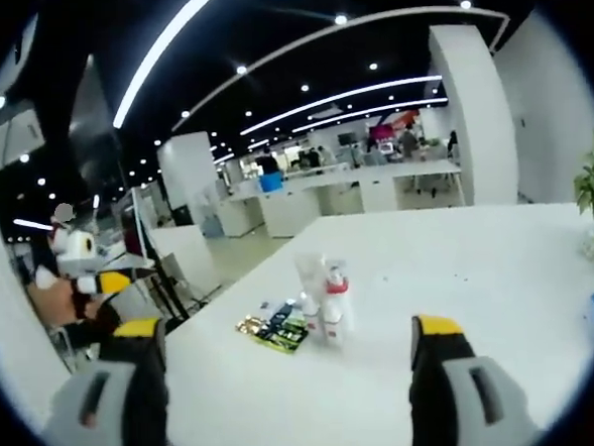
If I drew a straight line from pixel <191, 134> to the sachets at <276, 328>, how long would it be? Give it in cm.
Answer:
roughly 489.7 centimetres
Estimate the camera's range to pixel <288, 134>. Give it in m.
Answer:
roughly 5.461 metres
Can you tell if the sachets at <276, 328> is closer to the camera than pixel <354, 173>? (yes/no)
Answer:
yes
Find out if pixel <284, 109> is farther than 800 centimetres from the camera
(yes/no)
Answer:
no
